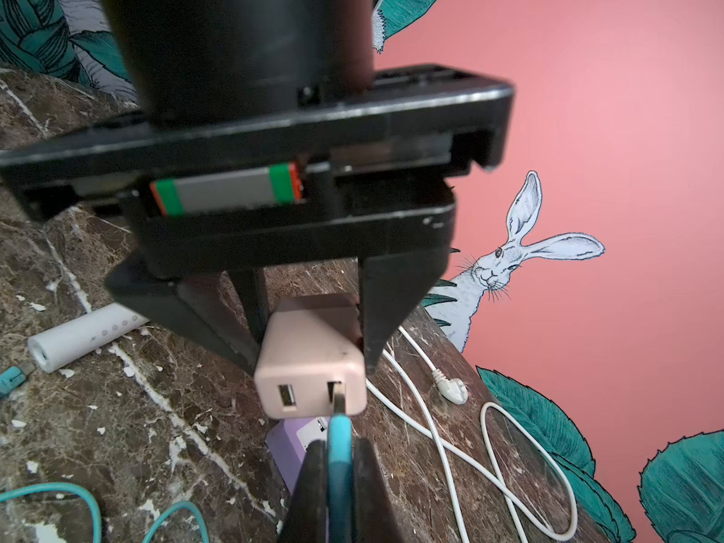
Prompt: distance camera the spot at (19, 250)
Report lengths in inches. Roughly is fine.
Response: 8in

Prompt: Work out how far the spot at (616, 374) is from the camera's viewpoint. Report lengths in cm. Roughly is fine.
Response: 53cm

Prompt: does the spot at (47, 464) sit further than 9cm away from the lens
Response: yes

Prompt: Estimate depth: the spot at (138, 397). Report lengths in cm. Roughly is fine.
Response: 21cm

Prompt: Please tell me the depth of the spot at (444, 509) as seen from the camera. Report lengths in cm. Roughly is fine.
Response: 33cm

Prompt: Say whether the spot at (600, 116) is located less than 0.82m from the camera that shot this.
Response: yes

